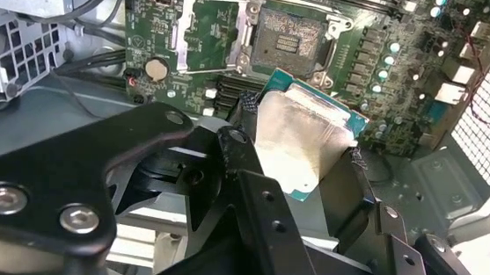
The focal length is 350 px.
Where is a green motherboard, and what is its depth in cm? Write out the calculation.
Position in the image: (365, 25)
Edge pixels: (127, 53), (462, 53)
Apparent size = 462 - 127 = 335 px
Real size ≈ 29.9 cm
Distance from the camera = focal length * real size / apparent size = 350 * 29.9 / 335 = 31.2 cm
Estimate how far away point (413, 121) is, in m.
0.354
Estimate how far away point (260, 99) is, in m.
0.138
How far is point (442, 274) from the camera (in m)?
0.102
